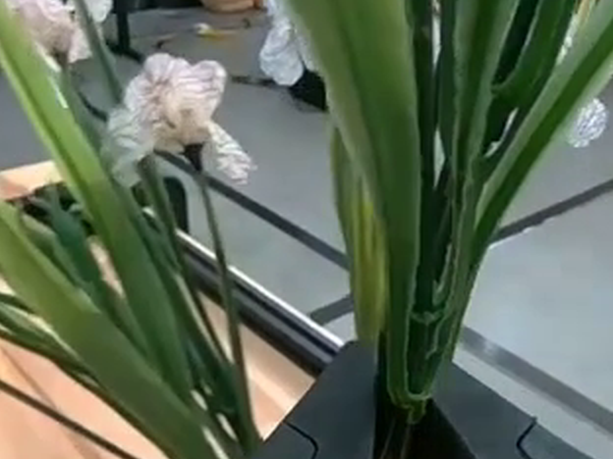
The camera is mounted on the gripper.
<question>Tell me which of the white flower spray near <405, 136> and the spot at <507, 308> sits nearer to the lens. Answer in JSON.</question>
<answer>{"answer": "white flower spray near <405, 136>"}</answer>
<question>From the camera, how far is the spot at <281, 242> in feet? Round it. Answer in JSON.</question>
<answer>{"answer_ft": 7}</answer>
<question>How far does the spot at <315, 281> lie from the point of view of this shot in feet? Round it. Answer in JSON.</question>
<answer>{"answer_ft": 7}</answer>
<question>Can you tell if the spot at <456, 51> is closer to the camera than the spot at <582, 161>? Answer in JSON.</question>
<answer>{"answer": true}</answer>
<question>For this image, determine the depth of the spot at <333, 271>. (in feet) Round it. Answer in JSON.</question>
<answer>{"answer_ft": 7}</answer>
